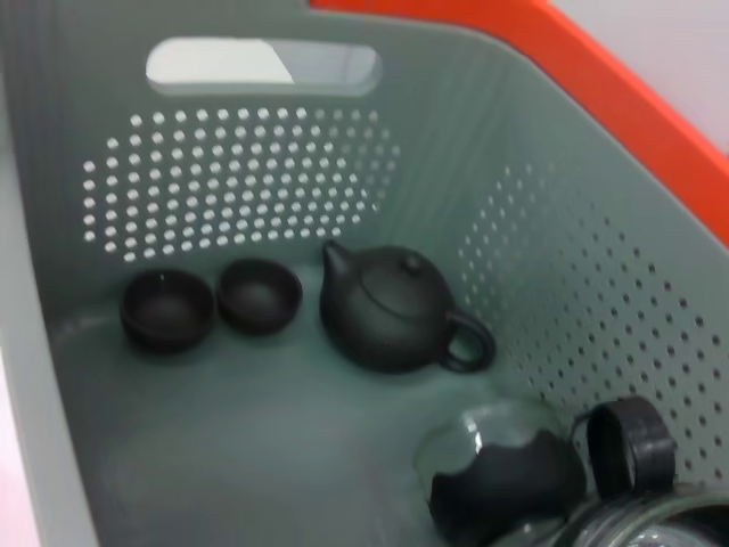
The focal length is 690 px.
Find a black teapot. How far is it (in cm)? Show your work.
Position in the image: (388, 310)
Endpoints: (320, 304), (469, 315)
Size in the image = √((469 − 320)² + (315 − 304)²) = 149 px
Physical size ≈ 8.7 cm
Depth = focal length × physical size ÷ size in the image = 690 × 8.7 ÷ 149 = 40.3 cm
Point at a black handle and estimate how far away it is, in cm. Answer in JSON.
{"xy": [453, 364], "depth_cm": 41.3}
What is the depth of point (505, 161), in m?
0.38
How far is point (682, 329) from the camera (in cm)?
30.9
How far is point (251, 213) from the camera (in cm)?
37.6
